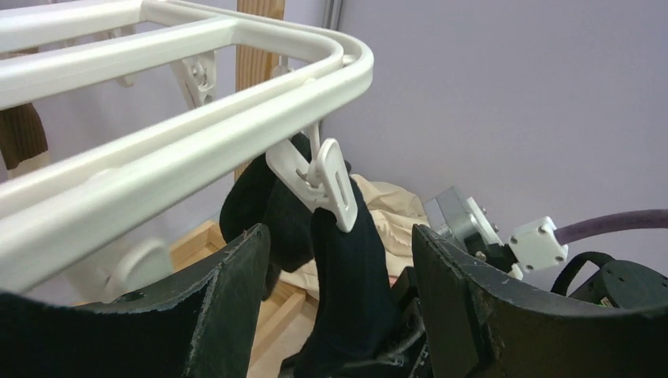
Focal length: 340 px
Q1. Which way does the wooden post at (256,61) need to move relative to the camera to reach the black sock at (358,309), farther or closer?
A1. closer

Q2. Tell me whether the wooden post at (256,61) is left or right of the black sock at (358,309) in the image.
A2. left

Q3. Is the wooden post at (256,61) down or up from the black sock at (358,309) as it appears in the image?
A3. up

